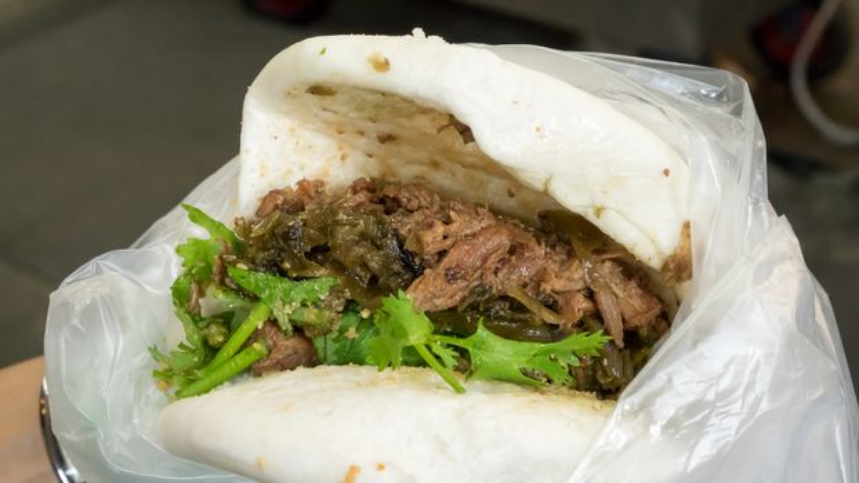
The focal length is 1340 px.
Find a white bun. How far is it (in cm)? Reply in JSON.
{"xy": [417, 144], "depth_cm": 30.5}
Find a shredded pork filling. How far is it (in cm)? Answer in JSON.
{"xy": [460, 271], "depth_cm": 29.0}
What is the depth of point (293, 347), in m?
0.301
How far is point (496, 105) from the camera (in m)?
0.274
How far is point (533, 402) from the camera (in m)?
0.277
